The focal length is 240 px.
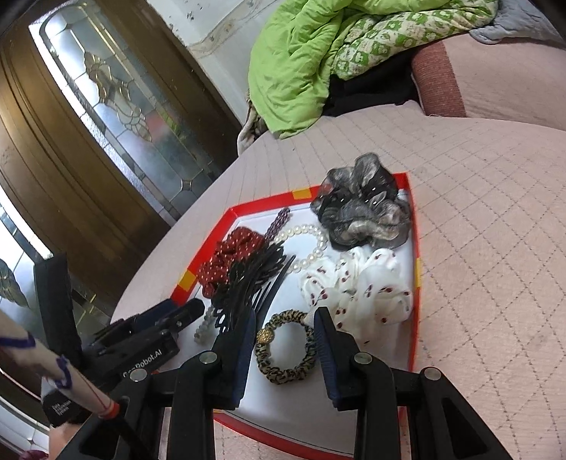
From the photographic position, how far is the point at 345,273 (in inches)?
6.31

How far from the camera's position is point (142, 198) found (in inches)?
31.92

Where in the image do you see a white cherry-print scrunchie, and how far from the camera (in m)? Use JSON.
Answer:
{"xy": [364, 290], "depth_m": 0.125}

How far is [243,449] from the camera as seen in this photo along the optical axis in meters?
0.116

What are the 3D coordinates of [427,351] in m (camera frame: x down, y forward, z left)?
(0.081, 0.124, -0.101)

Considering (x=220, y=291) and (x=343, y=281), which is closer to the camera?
(x=343, y=281)

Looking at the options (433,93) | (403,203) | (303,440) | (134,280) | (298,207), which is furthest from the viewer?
(134,280)

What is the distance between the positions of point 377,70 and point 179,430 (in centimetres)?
63.7

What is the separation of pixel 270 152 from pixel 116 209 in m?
0.634

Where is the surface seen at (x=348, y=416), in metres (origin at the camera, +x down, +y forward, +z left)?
(0.120, 0.113, -0.043)

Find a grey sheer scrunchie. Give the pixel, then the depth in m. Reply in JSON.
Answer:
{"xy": [364, 214], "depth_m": 0.183}

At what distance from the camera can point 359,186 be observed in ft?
0.690

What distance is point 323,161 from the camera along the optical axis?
0.404 m

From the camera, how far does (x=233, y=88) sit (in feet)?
3.316

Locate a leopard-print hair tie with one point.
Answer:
(283, 348)

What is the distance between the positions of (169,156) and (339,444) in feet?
3.436

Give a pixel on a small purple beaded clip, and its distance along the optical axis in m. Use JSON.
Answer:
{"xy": [280, 223], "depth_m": 0.295}

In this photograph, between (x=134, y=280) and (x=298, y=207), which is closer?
(x=298, y=207)

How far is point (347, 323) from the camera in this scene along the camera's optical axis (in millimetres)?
124

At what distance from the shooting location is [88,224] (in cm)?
65.3

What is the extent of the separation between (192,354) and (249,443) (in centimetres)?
11.8
